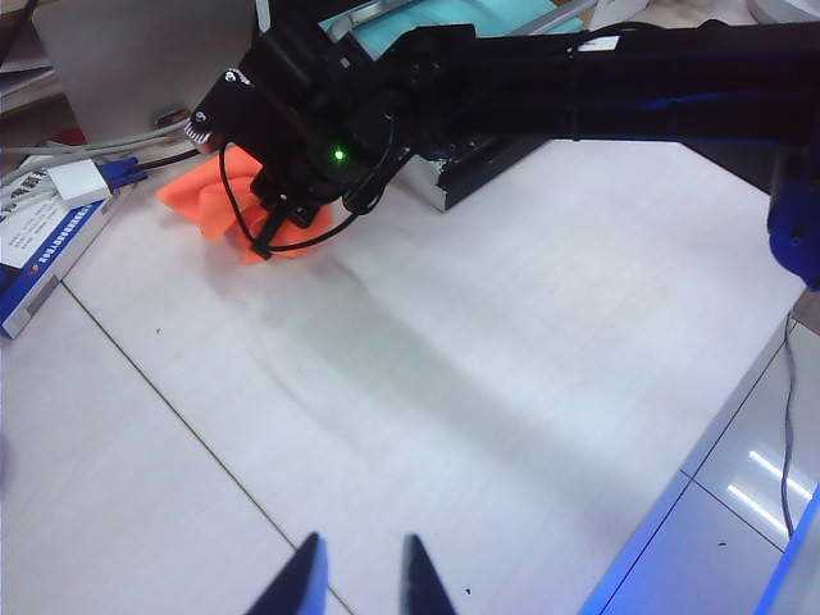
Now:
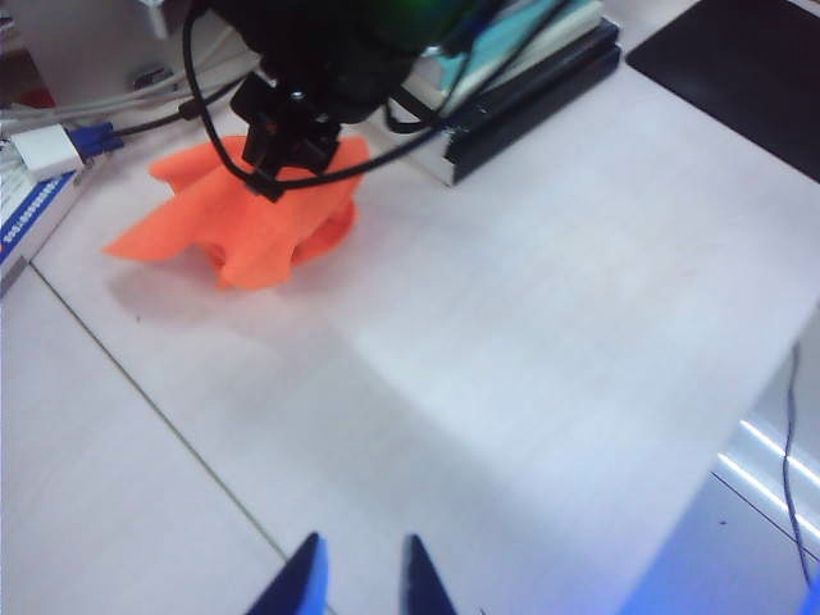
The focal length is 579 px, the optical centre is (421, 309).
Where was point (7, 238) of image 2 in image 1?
[42, 259]
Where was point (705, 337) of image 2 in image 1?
[678, 347]
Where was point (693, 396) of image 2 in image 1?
[666, 400]
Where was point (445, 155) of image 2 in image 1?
[437, 184]
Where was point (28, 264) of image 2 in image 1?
[60, 282]
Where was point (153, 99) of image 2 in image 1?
[172, 136]
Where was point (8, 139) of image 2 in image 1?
[44, 172]
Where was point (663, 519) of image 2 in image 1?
[637, 511]
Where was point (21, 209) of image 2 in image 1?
[54, 234]
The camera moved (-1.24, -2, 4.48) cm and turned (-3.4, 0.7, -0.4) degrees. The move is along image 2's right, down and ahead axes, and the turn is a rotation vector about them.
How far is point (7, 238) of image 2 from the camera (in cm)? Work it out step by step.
Same point in image 1: (42, 259)
Lens distortion: small
With the camera's turn undone = (42, 259) rotated by (3.4, -0.7, 0.4) degrees = (30, 221)
Parallax in x = 30 - 7 = 23 px
Pixels from centre = 30 - 421 = -391 px
Depth = (focal length * move right - pixels from centre * move ahead) / parallax = (579 * (-1.24) - (-391) * 4.48) / 23 = (-717.96 - (-1751.68)) / 23 = 1033.72 / 23 = 44.9 cm
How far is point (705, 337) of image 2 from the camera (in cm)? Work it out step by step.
Same point in image 1: (678, 347)
Lens distortion: small
With the camera's turn undone = (678, 347) rotated by (3.4, -0.7, 0.4) degrees = (669, 314)
Parallax in x = 669 - 705 = -36 px
Pixels from centre = 669 - 421 = 248 px
Depth = (focal length * move right - pixels from centre * move ahead) / parallax = (579 * (-1.24) - 248 * 4.48) / (-36) = (-717.96 - 1111.04) / (-36) = -1829 / (-36) = 50.8 cm
